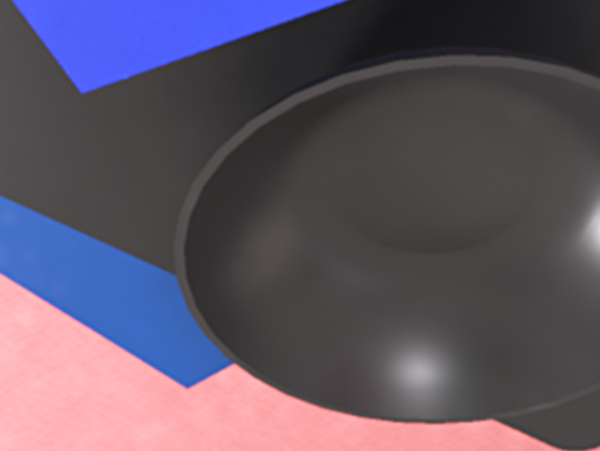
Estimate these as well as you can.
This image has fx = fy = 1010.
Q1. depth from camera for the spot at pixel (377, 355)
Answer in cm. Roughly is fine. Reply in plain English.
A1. Approximately 36 centimetres.

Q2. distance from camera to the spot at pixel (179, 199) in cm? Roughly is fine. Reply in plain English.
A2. Roughly 35 centimetres from the viewpoint.

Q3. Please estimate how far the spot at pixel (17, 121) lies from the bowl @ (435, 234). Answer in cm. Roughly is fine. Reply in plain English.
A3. 15 centimetres or so.

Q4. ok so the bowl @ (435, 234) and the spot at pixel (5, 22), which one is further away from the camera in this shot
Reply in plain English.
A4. It would be the bowl @ (435, 234).

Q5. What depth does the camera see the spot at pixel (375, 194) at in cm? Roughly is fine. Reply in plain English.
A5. That's 34 centimetres.

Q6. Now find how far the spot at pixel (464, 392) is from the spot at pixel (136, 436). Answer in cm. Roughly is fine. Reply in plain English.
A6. About 152 centimetres apart.

